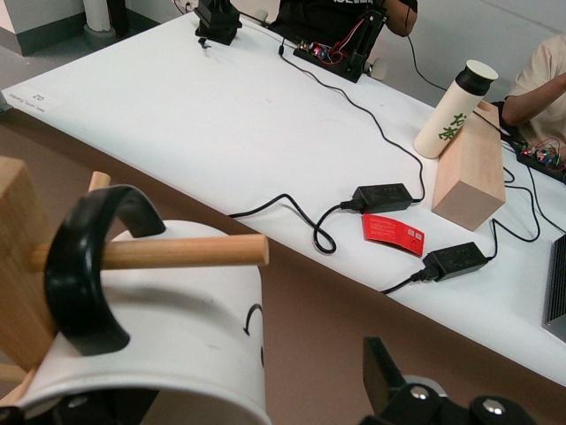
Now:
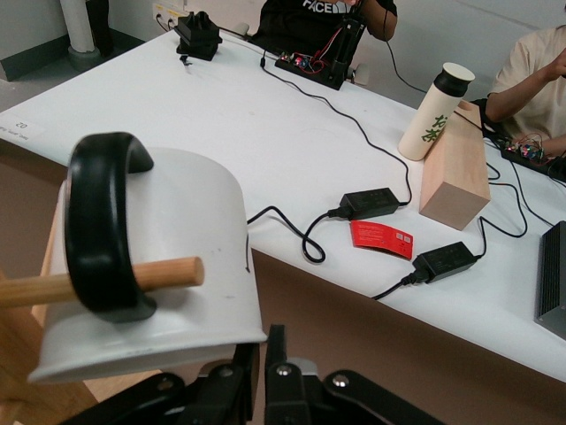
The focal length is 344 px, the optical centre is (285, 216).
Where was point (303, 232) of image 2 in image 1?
[315, 222]
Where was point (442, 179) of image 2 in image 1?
[458, 178]
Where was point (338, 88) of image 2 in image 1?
[355, 81]
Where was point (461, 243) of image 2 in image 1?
[472, 243]
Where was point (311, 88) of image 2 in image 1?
[329, 80]
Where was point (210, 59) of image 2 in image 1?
[228, 44]
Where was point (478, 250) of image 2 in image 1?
[489, 251]
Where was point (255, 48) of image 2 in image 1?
[274, 35]
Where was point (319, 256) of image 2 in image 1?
[330, 247]
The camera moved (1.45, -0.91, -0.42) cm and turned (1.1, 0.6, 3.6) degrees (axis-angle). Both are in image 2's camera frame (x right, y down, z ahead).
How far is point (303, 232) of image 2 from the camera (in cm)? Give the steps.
In image 1: (315, 222)
Lens distortion: small
Without the rotation = (315, 222) rotated by (-1.1, -0.6, -3.6) degrees = (312, 227)
Disparity in x = 312 - 303 = 9 px, too small to triangulate
Estimated depth ≈ 58.6 cm
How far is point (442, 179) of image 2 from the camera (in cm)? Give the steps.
In image 1: (458, 178)
Lens distortion: small
Without the rotation = (458, 178) rotated by (-1.1, -0.6, -3.6) degrees = (451, 174)
Disparity in x = 451 - 442 = 9 px, too small to triangulate
Estimated depth ≈ 63.2 cm
